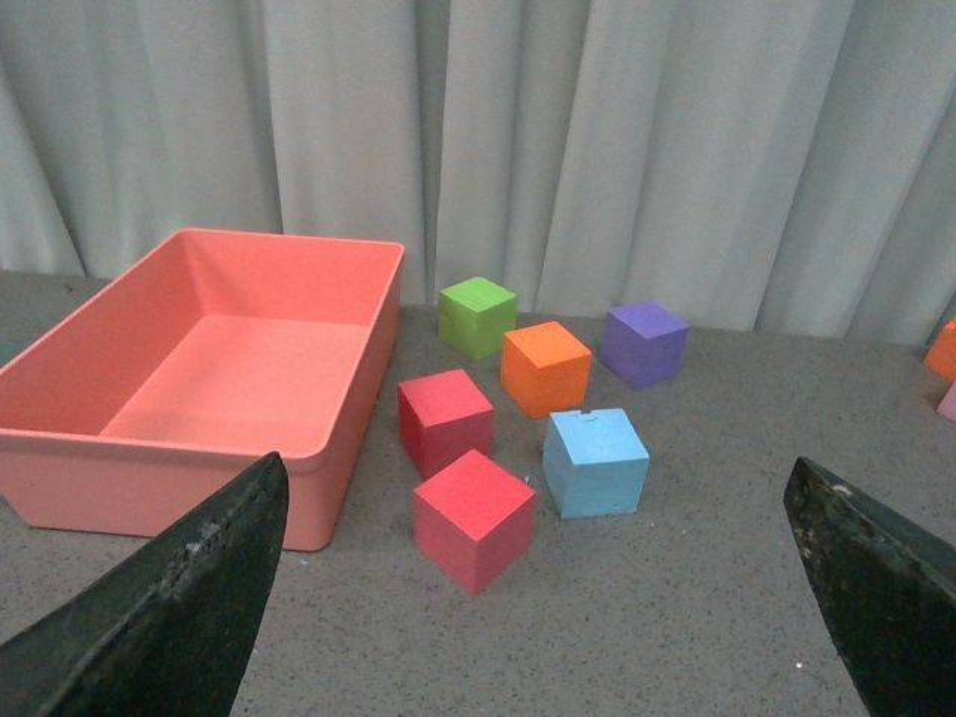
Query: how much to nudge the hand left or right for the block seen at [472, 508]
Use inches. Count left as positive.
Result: 0.5
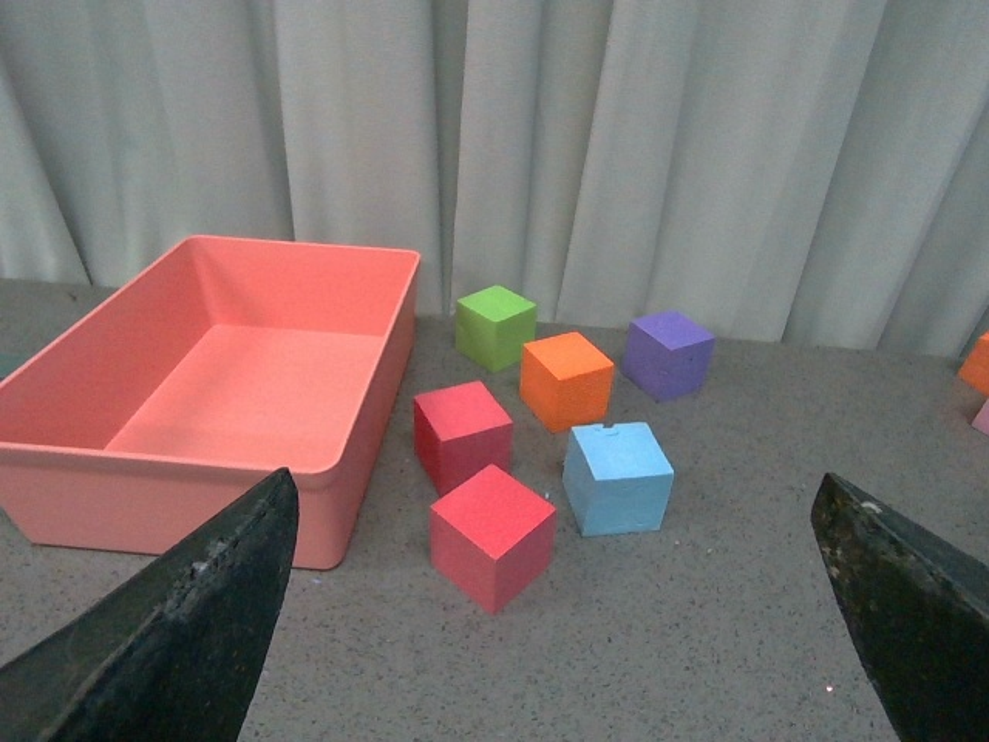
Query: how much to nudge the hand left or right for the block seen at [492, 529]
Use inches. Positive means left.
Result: 0.4
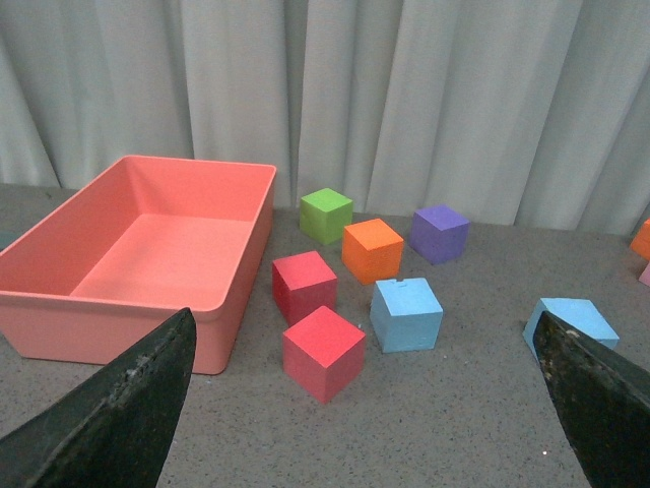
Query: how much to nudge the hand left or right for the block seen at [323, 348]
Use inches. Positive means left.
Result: 0.4
